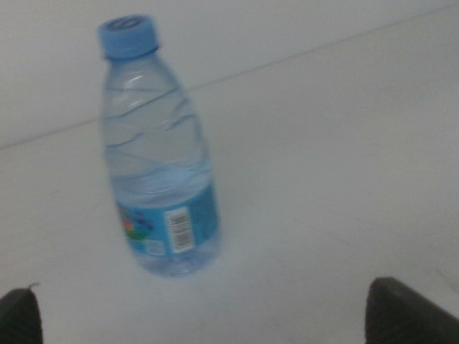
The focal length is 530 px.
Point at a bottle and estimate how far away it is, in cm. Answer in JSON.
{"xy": [155, 143], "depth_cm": 30.3}
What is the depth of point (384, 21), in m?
0.659
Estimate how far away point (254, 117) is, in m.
0.523
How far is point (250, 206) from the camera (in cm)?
40.8
